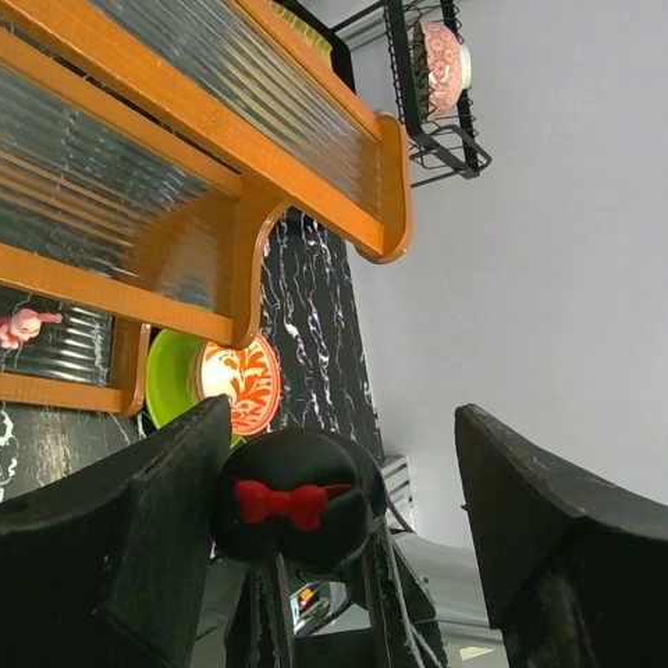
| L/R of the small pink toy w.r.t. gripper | left |
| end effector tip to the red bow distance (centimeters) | 4 |
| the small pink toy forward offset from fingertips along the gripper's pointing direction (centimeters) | 17 |
